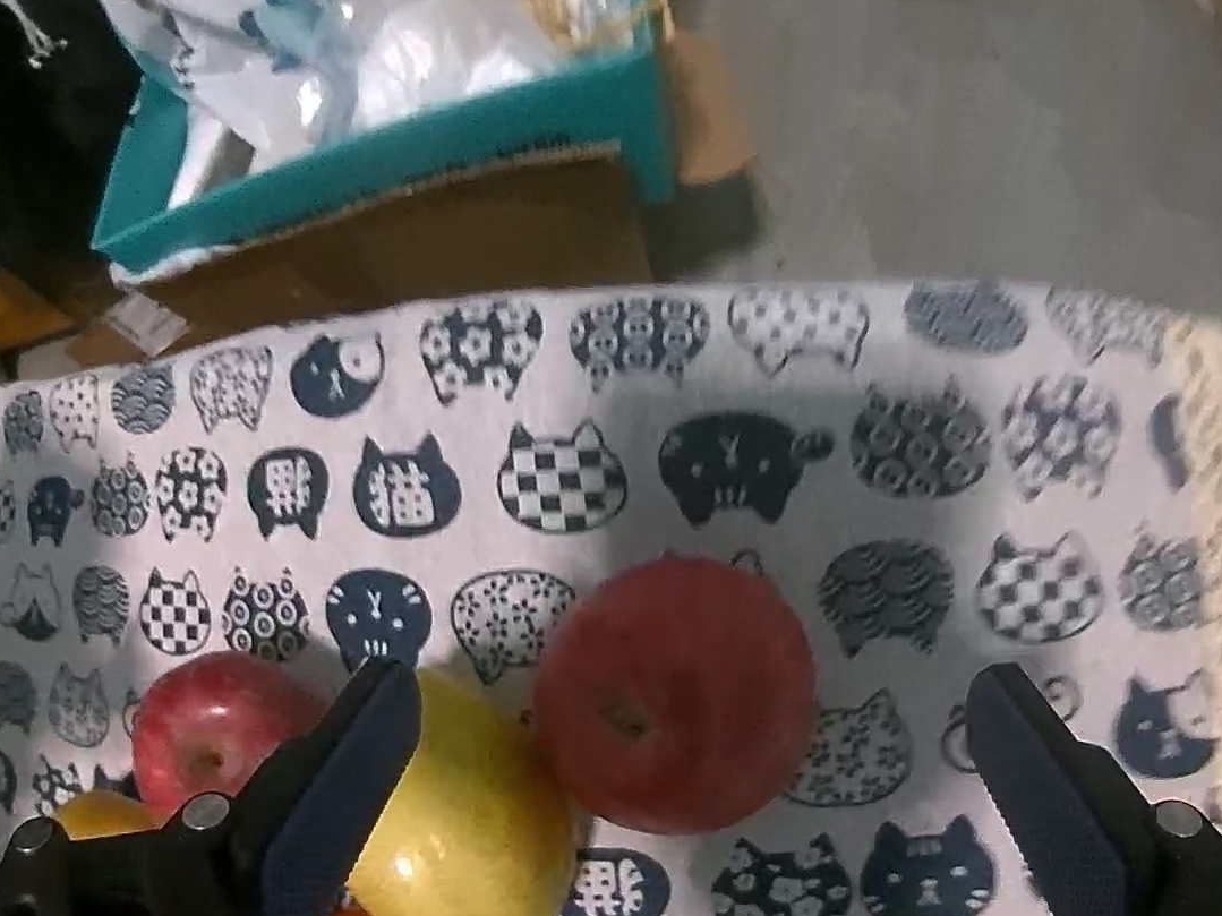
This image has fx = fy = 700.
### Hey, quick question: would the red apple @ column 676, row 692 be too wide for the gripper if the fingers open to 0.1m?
No.

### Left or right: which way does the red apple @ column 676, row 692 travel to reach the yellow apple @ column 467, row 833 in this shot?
left

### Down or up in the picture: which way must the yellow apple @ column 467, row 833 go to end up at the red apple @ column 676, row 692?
up

